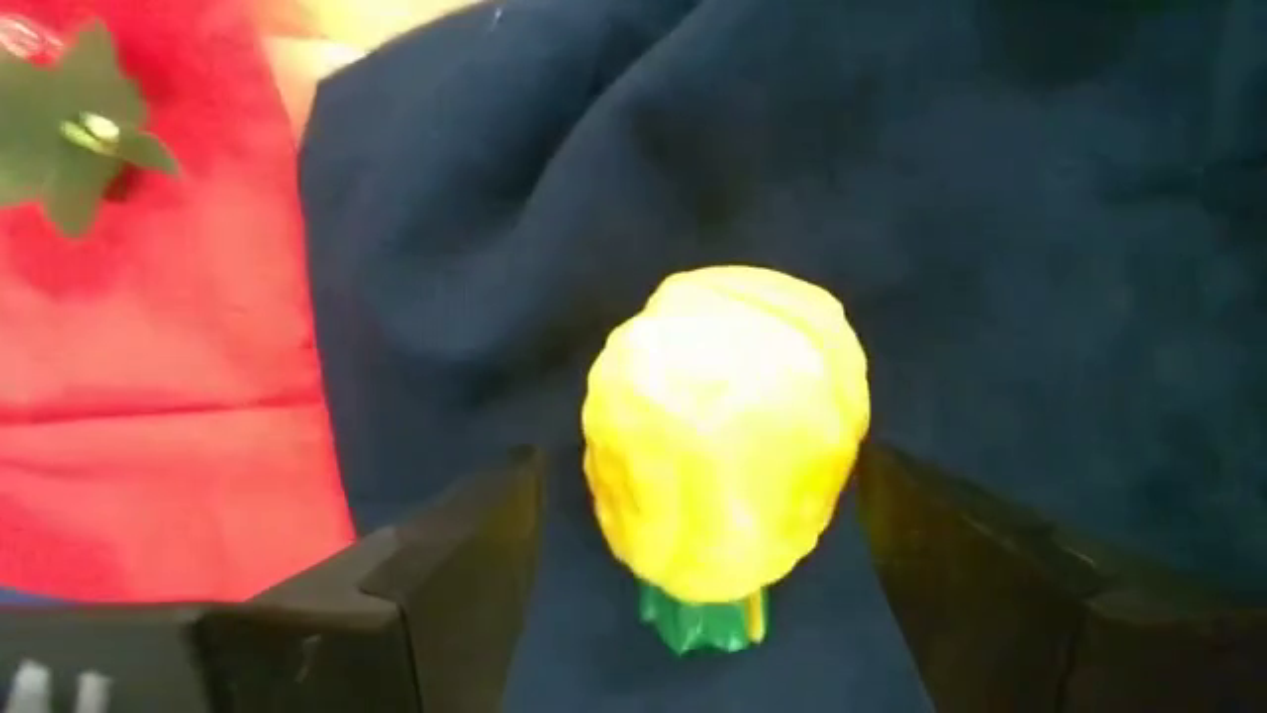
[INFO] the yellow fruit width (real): 1.8 inches
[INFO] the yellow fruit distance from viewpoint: 3.9 inches
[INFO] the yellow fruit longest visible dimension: 2.8 inches
